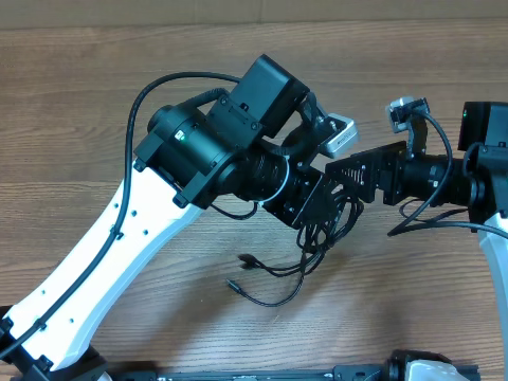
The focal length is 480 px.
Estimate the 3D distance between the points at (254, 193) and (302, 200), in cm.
5.0
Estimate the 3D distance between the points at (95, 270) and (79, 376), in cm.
10.3
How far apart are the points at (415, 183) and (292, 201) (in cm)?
20.0
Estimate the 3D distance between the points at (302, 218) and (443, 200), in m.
0.223
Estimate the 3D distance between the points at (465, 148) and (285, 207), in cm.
23.9
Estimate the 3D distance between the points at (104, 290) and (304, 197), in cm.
22.0
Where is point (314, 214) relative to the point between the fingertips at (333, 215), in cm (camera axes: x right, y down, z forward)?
-2.7, -0.2, -2.0
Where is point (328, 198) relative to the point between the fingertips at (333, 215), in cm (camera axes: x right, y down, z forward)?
-1.3, -2.1, -2.9
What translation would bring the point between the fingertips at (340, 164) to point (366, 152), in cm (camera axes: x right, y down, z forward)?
4.0, -1.7, 0.5
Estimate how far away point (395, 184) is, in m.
0.602
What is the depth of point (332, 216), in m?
0.576
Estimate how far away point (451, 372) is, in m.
0.637
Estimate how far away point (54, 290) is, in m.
0.392
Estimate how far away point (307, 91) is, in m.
0.449
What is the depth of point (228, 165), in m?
0.389
